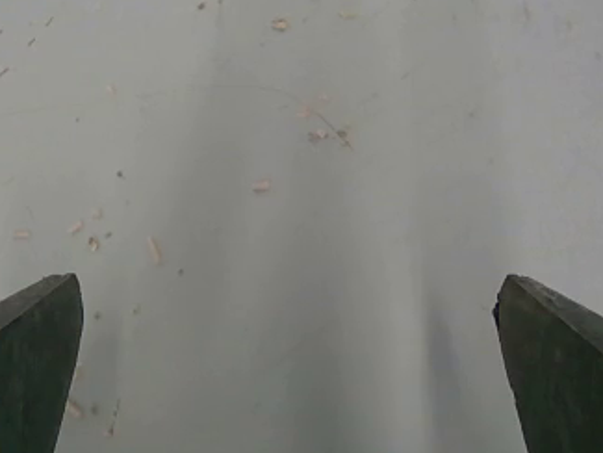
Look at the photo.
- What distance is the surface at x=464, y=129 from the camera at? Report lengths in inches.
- 9.8 inches
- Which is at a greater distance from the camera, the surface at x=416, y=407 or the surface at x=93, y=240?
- the surface at x=93, y=240
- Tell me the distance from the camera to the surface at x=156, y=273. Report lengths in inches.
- 9.2 inches
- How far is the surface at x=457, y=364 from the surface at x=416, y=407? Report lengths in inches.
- 0.7 inches
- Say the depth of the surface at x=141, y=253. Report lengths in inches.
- 9.3 inches
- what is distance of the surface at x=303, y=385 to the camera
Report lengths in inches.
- 8.4 inches
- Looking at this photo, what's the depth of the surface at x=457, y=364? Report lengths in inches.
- 8.4 inches
